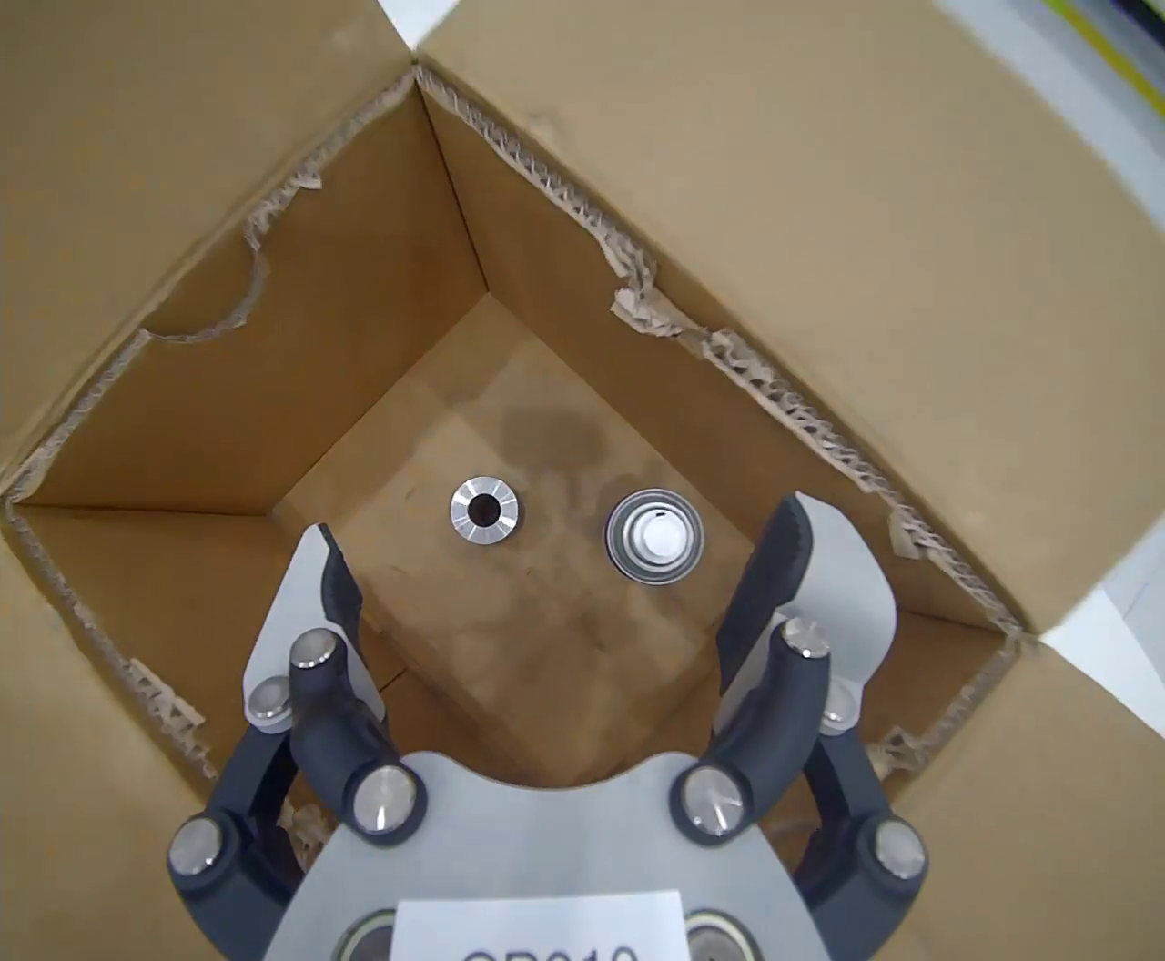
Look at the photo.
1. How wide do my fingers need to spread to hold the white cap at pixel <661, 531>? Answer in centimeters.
3.6
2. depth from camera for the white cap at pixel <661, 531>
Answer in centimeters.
27.4
